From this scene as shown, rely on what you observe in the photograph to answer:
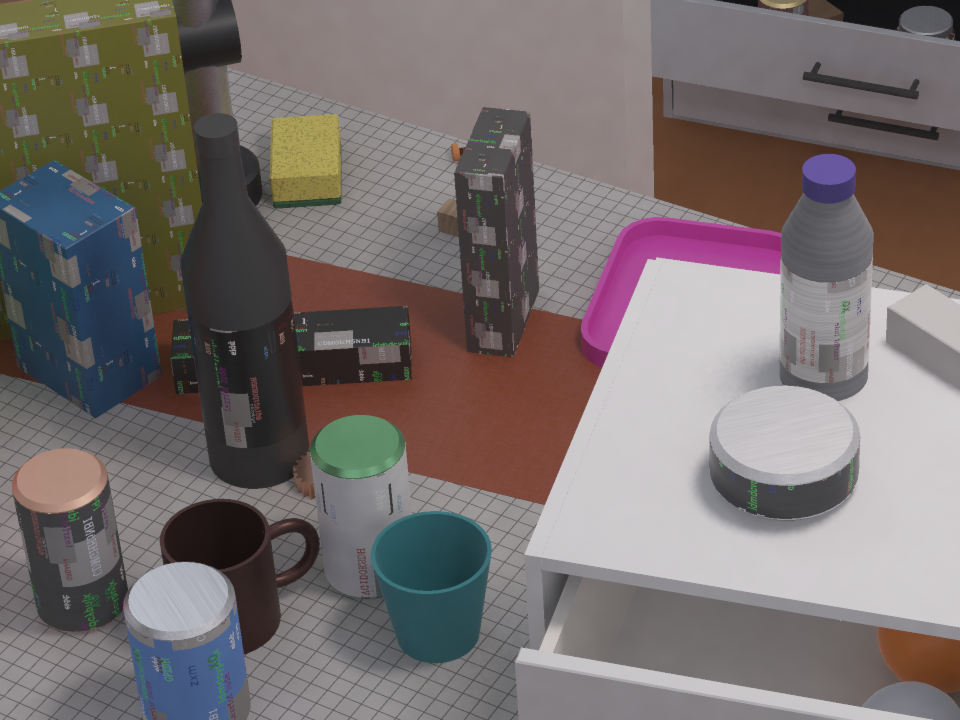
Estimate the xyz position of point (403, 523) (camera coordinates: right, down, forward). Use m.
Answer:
(-0.053, 0.113, 2.044)

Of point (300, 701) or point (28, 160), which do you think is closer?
point (300, 701)

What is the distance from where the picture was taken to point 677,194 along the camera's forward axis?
4016 millimetres

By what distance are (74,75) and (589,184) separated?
1.565 feet

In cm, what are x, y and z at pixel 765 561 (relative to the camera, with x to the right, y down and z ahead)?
(15.9, 11.2, 164.1)

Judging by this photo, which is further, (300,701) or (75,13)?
(75,13)

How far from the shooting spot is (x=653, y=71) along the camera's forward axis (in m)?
3.950

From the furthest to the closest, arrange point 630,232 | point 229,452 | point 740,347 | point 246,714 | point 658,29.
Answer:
point 658,29 > point 630,232 > point 229,452 > point 246,714 > point 740,347

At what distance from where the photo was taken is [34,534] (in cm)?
202.8

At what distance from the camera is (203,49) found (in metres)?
2.354

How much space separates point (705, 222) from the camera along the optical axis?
7.842 feet

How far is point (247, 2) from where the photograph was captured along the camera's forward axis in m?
3.726

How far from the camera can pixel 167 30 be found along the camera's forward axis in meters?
2.204

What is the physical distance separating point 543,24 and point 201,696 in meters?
1.661

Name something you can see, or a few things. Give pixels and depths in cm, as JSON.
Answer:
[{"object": "sponge", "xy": [305, 161], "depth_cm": 246.0}, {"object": "bottle", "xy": [826, 283], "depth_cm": 168.8}]

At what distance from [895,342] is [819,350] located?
0.252 ft

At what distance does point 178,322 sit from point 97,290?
0.105 m

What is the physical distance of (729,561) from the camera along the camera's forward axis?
1.643 m
